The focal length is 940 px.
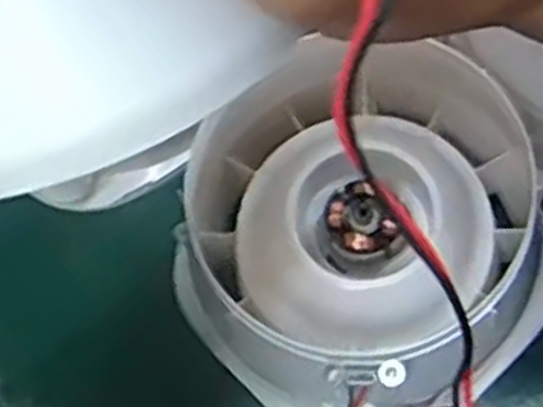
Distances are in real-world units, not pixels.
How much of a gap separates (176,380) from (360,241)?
10.6 centimetres

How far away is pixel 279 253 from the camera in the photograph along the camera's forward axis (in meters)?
0.333

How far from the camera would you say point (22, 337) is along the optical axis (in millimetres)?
403

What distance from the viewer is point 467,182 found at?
347 mm

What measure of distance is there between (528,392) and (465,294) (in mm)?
59

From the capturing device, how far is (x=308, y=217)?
34.7 centimetres

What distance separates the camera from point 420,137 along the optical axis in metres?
0.351

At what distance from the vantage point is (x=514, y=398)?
1.196 feet

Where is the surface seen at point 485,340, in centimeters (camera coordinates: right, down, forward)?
(7.9, 5.1, 34.2)

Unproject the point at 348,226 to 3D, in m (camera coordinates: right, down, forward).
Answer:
(0.027, 0.008, 0.329)

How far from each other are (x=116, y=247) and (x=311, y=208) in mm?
100

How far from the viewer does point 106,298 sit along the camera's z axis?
0.402m

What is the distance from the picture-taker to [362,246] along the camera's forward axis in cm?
32.9

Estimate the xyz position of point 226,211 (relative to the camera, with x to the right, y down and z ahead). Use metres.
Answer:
(-0.017, 0.003, 0.364)

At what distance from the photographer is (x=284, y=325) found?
0.337 meters
